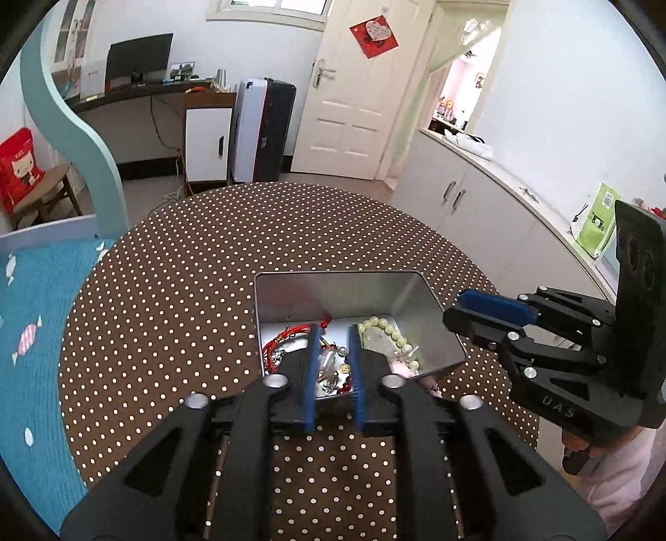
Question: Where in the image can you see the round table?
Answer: (166, 291)

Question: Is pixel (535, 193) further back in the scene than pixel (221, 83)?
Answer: no

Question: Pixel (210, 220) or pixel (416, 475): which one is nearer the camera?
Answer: pixel (416, 475)

